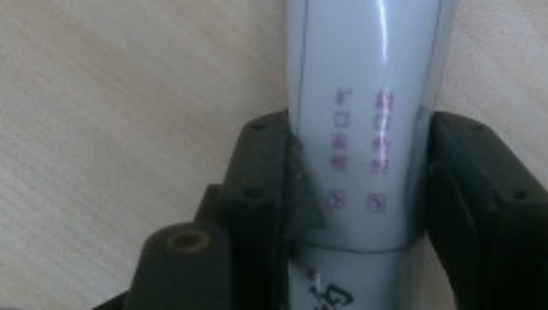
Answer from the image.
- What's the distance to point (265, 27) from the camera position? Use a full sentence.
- The distance between the lens and point (265, 27) is 11.7 cm.
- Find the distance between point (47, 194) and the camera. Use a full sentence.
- The distance from the camera to point (47, 194) comes out to 12.8 cm.
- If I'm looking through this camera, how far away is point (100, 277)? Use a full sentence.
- In this image, the depth of point (100, 277) is roughly 13.1 cm.
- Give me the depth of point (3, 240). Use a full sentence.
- The z-distance from the camera to point (3, 240) is 13.2 cm.
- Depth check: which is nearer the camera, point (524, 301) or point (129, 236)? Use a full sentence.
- Depth-wise, of point (524, 301) and point (129, 236), the nearer is point (524, 301).
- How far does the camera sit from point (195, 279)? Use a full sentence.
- The range from the camera to point (195, 279) is 6.2 cm.
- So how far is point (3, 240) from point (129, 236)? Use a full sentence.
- The estimated distance from point (129, 236) to point (3, 240) is 3.0 cm.
